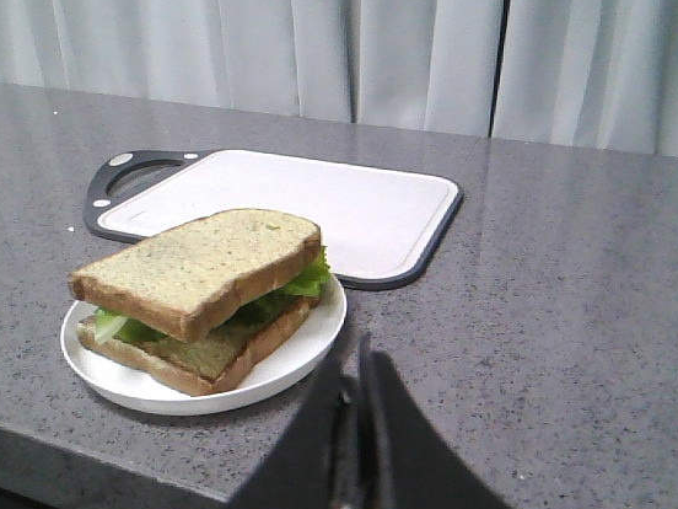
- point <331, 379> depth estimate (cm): 10.2
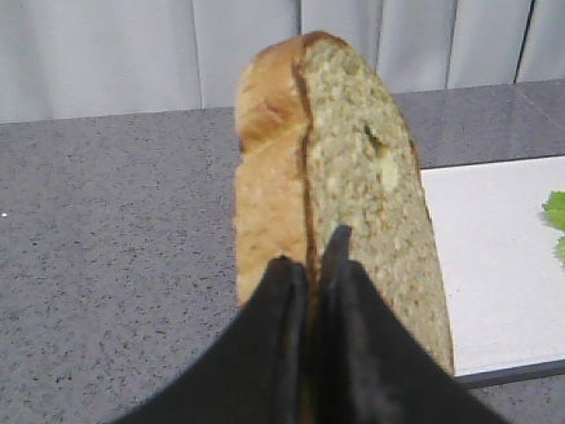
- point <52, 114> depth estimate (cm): 70.4
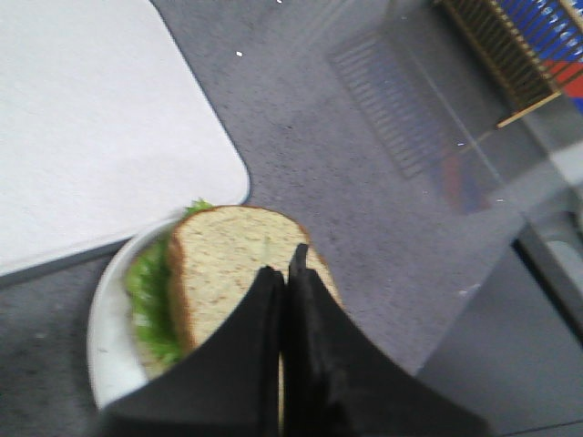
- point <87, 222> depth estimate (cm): 27.9
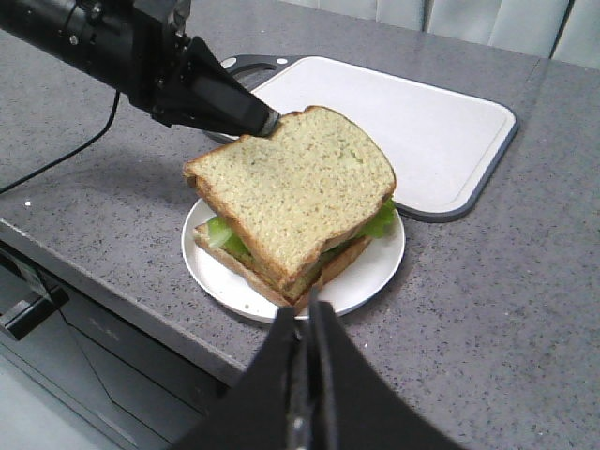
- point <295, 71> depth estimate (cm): 63.1
